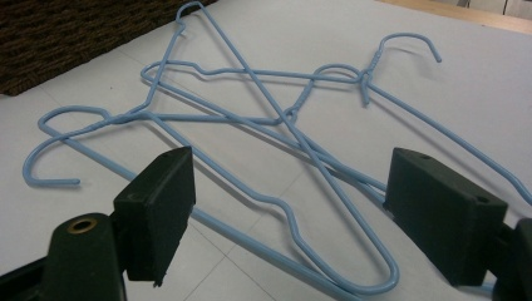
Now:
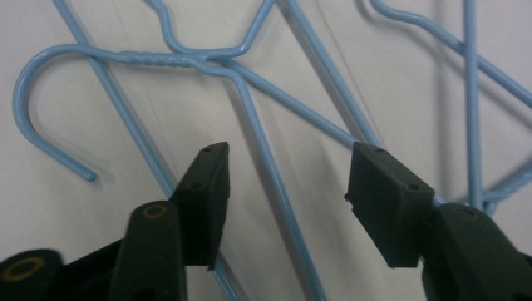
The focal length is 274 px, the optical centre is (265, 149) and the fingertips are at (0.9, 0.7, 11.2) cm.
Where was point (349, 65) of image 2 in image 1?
[203, 97]
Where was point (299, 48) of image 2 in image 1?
[177, 100]
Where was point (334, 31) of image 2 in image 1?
[191, 89]
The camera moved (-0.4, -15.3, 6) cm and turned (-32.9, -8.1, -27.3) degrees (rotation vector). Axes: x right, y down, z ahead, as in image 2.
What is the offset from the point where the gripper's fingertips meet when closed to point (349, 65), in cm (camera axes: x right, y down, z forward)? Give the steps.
Match in image 1: (203, 97)
Lens distortion: small
Without the rotation = (203, 97) rotated by (32.9, 8.1, 27.3) degrees = (315, -127)
Parallax in y = -127 − 65 = -192 px
Pixels from centre = -127 − 149 = -276 px
Depth = (focal length × move down − pixels from centre × move ahead) / parallax = (274 × (-15.3) − (-276) × 6) / (-192) = (-4192.2 − (-1656)) / (-192) = -2536.2 / (-192) = 13.2 cm
Right of the camera = (x − centre x) × depth / focal length = (349 − 265) × 13.2 / 274 = 4.0 cm
Down from the camera = (y − centre y) × depth / focal length = (65 − 149) × 13.2 / 274 = -4.0 cm
Offset = (right, down, depth) − fingertips = (4.0, -4.0, 13.2) − (0.9, 0.7, 11.2) = (3.1, -4.7, 2.0) cm
If I closed now, would that point be between the fingertips? no
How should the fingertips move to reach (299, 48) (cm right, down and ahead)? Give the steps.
Match in image 1: (177, 100)
Lens distortion: small
Without the rotation = (177, 100) rotated by (32.9, 8.1, 27.3) degrees = (282, -139)
Parallax in y = -139 − 48 = -187 px
Pixels from centre = -139 − 149 = -288 px
Depth = (focal length × move down − pixels from centre × move ahead) / parallax = (274 × (-15.3) − (-288) × 6) / (-187) = (-4192.2 − (-1728)) / (-187) = -2464.2 / (-187) = 13.2 cm
Right of the camera = (x − centre x) × depth / focal length = (299 − 265) × 13.2 / 274 = 1.6 cm
Down from the camera = (y − centre y) × depth / focal length = (48 − 149) × 13.2 / 274 = -4.9 cm
Offset = (right, down, depth) − fingertips = (1.6, -4.9, 13.2) − (0.9, 0.7, 11.2) = (0.7, -5.6, 2.0) cm
If I closed now, would that point be between the fingertips? no
